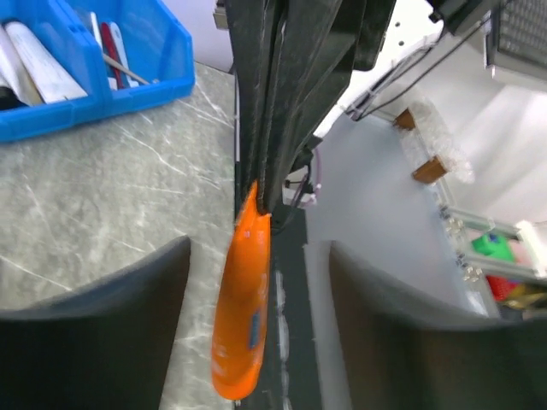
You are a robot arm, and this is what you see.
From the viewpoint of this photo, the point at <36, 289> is 35.0 centimeters away.
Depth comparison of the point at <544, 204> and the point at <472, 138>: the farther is the point at <544, 204>.
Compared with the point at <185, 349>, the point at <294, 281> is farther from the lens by 11.0 centimeters.
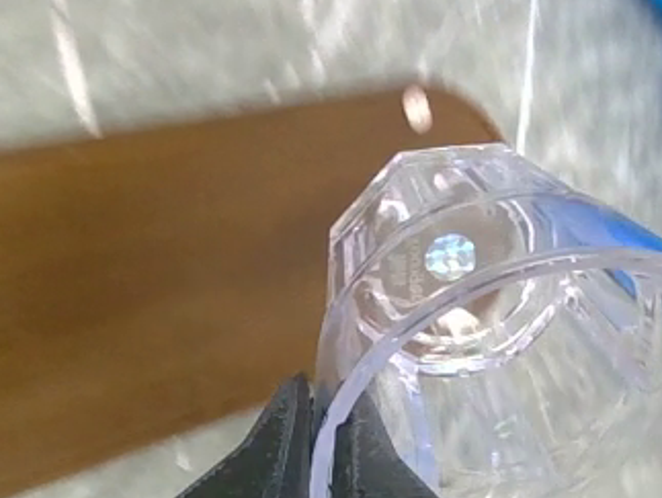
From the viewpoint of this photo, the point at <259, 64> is 30.4 centimeters away.
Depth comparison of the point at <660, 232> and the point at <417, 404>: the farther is the point at <660, 232>.
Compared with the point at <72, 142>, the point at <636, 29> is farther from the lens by 15.8 centimeters.
